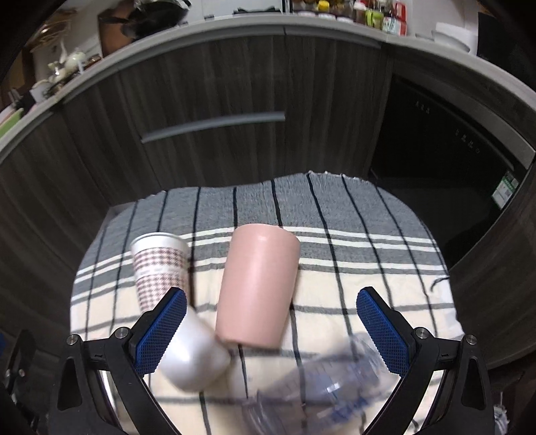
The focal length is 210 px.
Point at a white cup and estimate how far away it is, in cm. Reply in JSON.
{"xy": [194, 358], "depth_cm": 13.1}
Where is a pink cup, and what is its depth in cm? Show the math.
Pixel: (263, 257)
Edges: (222, 278), (293, 292)
Apparent size = √((293 − 222)² + (292 − 278)²) = 72 px
Physical size ≈ 6.6 cm
Distance = focal length × physical size / apparent size = 210 × 6.6 / 72 = 19.2 cm
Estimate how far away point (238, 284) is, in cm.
17.0
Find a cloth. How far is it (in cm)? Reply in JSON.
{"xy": [360, 237], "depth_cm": 26.8}
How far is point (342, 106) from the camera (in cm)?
66.6
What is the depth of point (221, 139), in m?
0.749
